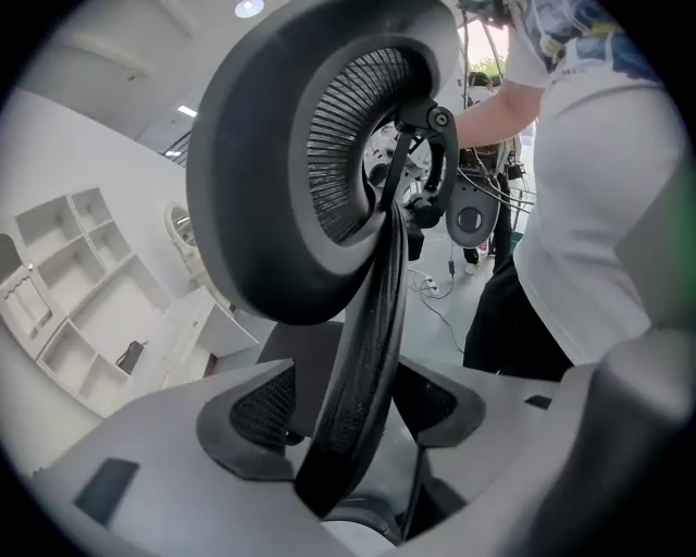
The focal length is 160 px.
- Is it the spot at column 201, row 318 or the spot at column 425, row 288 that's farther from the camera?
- The spot at column 425, row 288
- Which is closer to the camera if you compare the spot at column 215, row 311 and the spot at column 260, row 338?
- The spot at column 215, row 311
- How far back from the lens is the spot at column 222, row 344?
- 131.9 centimeters
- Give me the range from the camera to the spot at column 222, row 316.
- 115.0 centimeters
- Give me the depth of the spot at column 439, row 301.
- 119.4 centimeters
